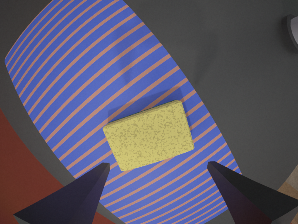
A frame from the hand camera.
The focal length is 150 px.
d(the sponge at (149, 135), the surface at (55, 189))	22 inches.
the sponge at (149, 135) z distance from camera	7 inches.
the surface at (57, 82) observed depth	8 inches.
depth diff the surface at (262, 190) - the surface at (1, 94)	-5 inches.
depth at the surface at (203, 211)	9 inches.
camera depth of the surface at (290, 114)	8 inches.
